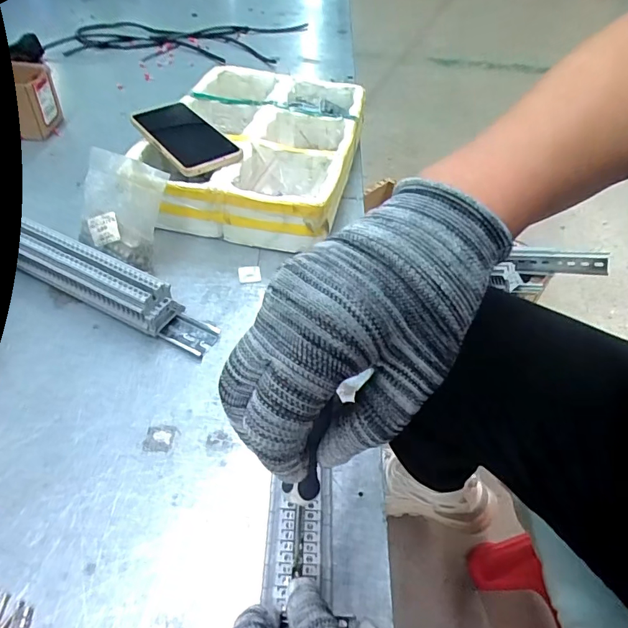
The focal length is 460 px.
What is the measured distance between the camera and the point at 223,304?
0.483 metres

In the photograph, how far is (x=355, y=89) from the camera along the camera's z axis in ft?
2.264

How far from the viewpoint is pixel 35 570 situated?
12.24 inches

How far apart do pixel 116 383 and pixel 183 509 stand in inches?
5.38

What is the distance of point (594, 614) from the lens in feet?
1.302

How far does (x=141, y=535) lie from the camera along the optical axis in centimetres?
32.8

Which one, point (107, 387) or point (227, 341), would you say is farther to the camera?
point (227, 341)

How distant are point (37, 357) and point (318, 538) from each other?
31.2 centimetres

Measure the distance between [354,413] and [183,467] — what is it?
230 millimetres

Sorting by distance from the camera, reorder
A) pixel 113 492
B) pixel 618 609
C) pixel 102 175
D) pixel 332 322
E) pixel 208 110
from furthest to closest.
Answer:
pixel 208 110, pixel 102 175, pixel 618 609, pixel 113 492, pixel 332 322

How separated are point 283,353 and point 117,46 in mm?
1099

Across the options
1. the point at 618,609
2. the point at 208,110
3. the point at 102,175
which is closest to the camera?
the point at 618,609

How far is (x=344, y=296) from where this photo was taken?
0.160m

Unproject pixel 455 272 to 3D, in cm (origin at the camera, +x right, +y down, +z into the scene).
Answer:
(5.5, -1.6, 17.8)

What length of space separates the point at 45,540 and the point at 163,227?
0.355 meters

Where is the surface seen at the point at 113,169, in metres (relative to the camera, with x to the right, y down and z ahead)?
(-0.213, -0.154, 0.485)

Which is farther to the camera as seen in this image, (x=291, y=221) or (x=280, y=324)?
(x=291, y=221)

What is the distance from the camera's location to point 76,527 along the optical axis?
329 mm

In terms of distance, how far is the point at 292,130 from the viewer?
649 millimetres

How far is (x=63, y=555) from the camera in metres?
0.317

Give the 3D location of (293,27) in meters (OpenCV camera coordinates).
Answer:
(-0.050, -0.702, 1.117)

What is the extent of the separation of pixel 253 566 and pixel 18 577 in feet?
0.517

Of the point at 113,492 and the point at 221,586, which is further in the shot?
the point at 113,492
